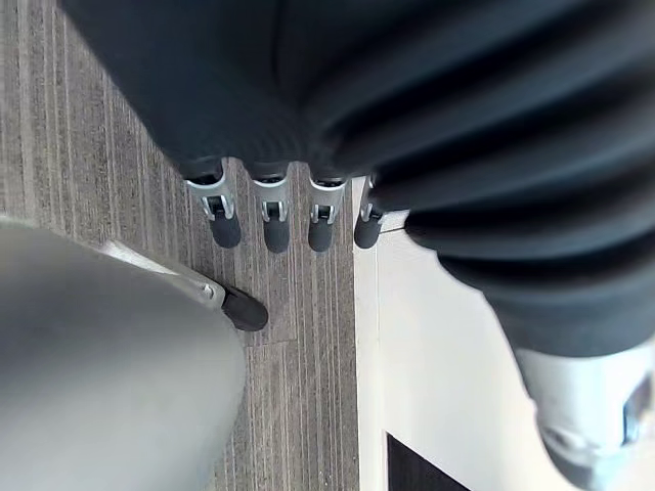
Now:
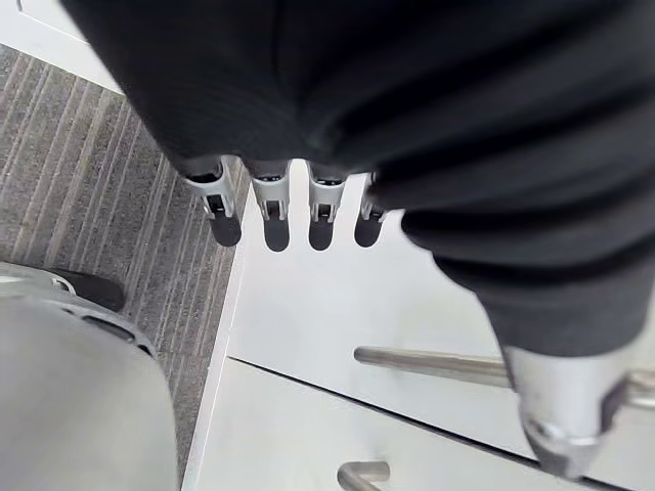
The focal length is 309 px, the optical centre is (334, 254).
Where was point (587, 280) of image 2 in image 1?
on the gripper
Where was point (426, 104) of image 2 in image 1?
on the gripper
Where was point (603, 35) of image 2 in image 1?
on the gripper
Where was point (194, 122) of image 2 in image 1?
on the gripper
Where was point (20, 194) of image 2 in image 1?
hidden
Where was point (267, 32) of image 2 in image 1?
on the gripper
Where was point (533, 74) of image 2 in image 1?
on the gripper
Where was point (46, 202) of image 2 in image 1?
hidden
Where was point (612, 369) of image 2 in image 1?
on the gripper
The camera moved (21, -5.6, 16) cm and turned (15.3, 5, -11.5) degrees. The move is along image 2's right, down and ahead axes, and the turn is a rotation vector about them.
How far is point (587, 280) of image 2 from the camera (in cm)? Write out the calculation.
Same point in image 1: it moves with the camera, so can't triangulate
Depth by eye: about 6.0 cm
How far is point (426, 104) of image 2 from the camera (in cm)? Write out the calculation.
Same point in image 1: it moves with the camera, so can't triangulate
Depth by eye: about 5.0 cm
